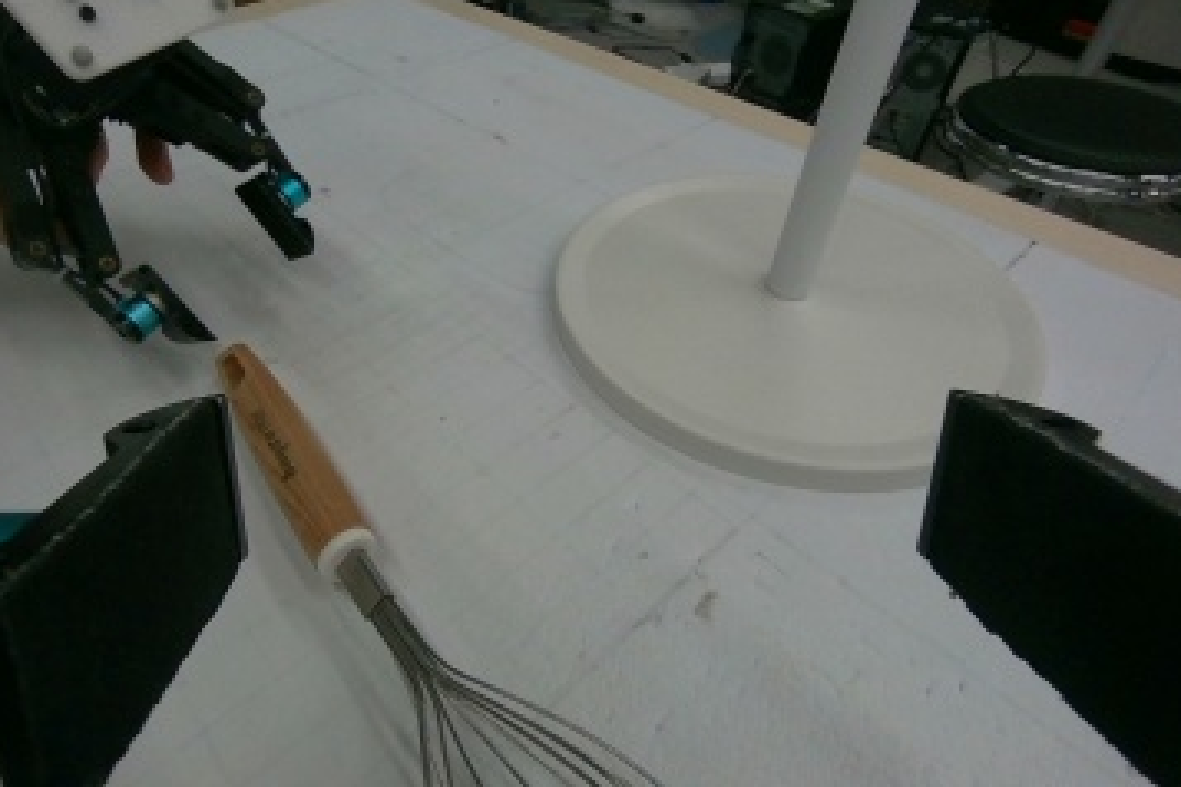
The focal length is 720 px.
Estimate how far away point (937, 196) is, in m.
0.400
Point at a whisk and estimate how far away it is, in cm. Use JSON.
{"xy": [494, 742], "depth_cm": 19.3}
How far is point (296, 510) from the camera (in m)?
0.223
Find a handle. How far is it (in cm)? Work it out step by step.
Location: (299, 474)
Endpoints: (261, 474), (318, 441)
Span in the image = √((318 - 261)² + (474 - 441)²) = 66 px
Physical span ≈ 2.2 cm
Depth = focal length × physical span / span in the image = 720 × 2.2 / 66 = 24.0 cm
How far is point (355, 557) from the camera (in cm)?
21.5
